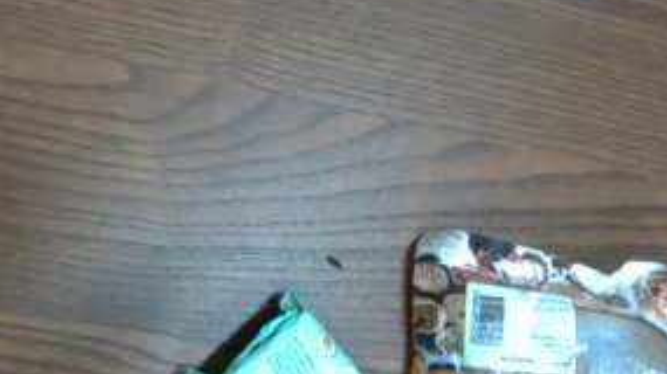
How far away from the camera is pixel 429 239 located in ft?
1.282

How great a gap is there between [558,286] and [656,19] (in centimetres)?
17.2

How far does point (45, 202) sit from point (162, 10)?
0.106 m

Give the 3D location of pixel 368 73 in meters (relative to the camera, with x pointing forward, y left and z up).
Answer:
(0.392, -0.016, 0.055)

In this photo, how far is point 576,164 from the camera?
1.385 feet

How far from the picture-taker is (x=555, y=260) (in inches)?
14.95

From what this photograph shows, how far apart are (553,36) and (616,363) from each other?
0.572ft

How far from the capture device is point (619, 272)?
1.252 ft

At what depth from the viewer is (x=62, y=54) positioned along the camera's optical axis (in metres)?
0.346

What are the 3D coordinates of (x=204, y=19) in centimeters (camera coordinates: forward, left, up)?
(37.0, 6.2, 7.9)

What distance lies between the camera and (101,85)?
0.350m

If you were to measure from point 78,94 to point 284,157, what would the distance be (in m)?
0.101

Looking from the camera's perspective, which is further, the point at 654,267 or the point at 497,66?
the point at 497,66

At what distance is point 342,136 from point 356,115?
0.013 metres

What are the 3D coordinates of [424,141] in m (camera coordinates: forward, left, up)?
(0.397, -0.045, 0.022)

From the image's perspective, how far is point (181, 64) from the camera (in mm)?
363

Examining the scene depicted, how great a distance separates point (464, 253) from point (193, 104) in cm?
14.8

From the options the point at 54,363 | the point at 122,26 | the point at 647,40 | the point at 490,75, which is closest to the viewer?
the point at 54,363

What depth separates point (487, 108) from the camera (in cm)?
41.0

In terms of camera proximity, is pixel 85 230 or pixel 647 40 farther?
pixel 647 40

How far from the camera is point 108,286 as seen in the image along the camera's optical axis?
339mm

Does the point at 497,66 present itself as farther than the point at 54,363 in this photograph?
Yes

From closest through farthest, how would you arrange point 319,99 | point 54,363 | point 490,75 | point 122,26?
1. point 54,363
2. point 122,26
3. point 319,99
4. point 490,75
